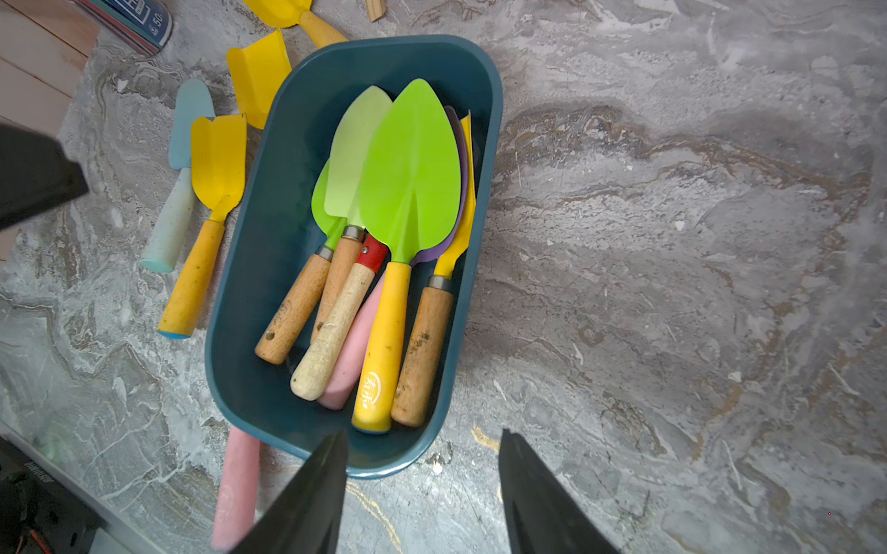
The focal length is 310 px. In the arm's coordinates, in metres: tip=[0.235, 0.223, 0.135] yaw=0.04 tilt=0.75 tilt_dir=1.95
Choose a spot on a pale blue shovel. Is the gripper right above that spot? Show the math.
Pale blue shovel: at (158, 258)
Where the gripper would land: (482, 395)
Error right in the image: about -0.278 m
Error up in the image: about 0.101 m
Image right, in the arm's axes = (cos(yaw), sin(yaw)) = (cos(0.04), sin(0.04)) = (0.999, 0.040)
Image up, in the arm's axes = (-sin(yaw), cos(yaw)) = (-0.040, 0.999)
Move = error right * image right + error up * image up = -0.278 * (0.999, 0.040) + 0.101 * (-0.040, 0.999) = (-0.282, 0.090) m
Goal = tip + move = (0.235, 0.223) + (-0.282, 0.090) = (-0.047, 0.313) m
Length of the move = sqrt((-0.282)^2 + 0.090^2) = 0.296 m
Lined up (within 0.02 m)? 0.296 >= 0.02, so no
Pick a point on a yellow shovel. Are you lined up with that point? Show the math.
Yellow shovel: at (220, 135)
Where the gripper would land: (482, 395)
Error right in the image: about -0.242 m
Error up in the image: about 0.219 m
Image right, in the arm's axes = (cos(yaw), sin(yaw)) = (cos(0.04), sin(0.04)) = (0.999, 0.040)
Image up, in the arm's axes = (-sin(yaw), cos(yaw)) = (-0.040, 0.999)
Move = error right * image right + error up * image up = -0.242 * (0.999, 0.040) + 0.219 * (-0.040, 0.999) = (-0.251, 0.209) m
Goal = tip + move = (0.235, 0.223) + (-0.251, 0.209) = (-0.016, 0.432) m
Length of the move = sqrt((-0.251)^2 + 0.209^2) = 0.327 m
Lined up (within 0.02 m)? 0.327 >= 0.02, so no
